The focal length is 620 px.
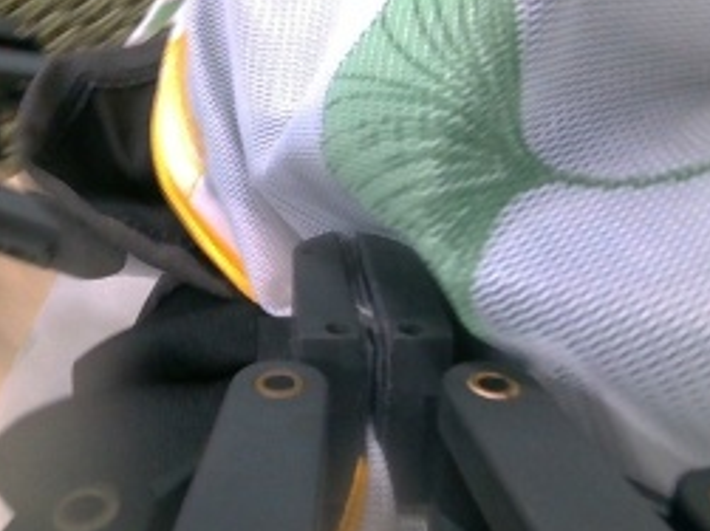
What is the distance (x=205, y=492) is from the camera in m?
0.054

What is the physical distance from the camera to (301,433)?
0.062 m

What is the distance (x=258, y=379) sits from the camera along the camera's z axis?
71 mm

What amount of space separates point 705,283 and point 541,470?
28mm

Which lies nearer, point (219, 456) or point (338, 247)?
point (219, 456)

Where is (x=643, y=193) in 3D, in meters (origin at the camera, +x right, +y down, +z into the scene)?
(0.033, -0.008, 0.073)

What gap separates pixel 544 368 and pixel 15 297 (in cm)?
23.1

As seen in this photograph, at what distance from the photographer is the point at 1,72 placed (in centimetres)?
18.8

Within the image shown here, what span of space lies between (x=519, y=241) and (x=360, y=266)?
0.092 feet

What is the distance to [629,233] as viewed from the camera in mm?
73

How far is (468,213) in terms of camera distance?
81mm

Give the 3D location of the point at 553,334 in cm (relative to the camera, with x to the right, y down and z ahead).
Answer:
(2.3, 0.8, 7.5)

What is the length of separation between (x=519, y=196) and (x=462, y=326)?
19 mm

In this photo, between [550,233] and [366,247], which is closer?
[550,233]

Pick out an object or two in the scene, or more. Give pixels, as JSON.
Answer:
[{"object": "white leaf-printed mesh bag", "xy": [601, 165]}]

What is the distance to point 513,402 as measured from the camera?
69mm

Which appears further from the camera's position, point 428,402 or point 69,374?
point 69,374

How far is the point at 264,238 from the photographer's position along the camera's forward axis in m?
0.113
